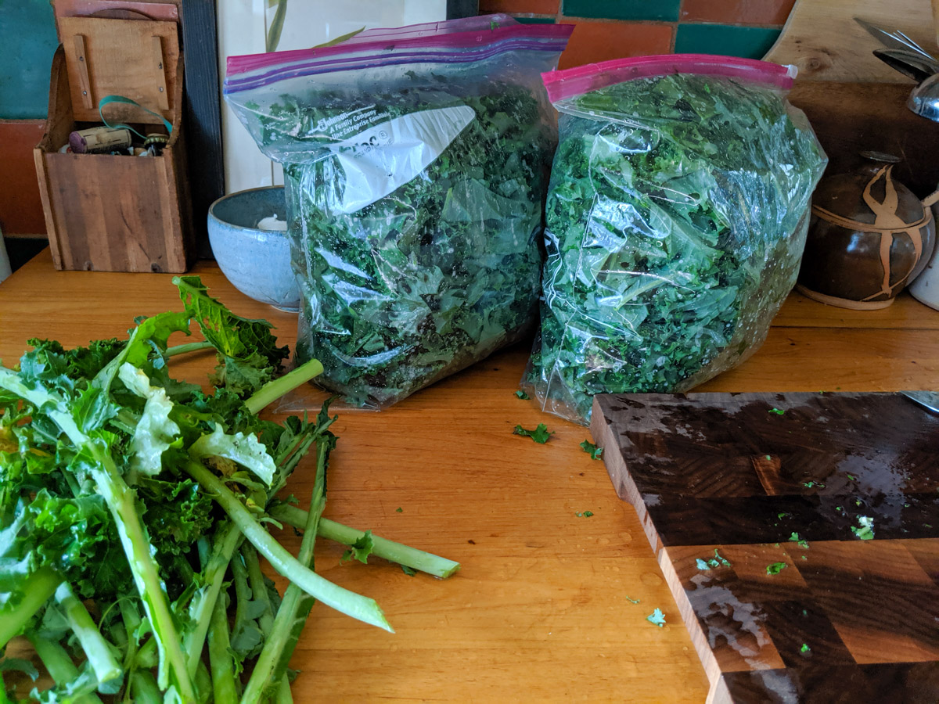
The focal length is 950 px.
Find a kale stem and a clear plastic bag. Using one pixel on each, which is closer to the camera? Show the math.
Kale stem: at (285, 557), depth ~ 50.9 cm
Clear plastic bag: at (410, 192), depth ~ 62.5 cm
Depths: 50.9 < 62.5
Closer: kale stem
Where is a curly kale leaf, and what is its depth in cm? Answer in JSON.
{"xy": [233, 339], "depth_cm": 64.9}
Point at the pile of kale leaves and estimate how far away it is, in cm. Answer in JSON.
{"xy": [667, 235], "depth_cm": 63.1}
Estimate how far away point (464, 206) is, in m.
0.645
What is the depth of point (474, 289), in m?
0.670
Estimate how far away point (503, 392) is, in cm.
72.8
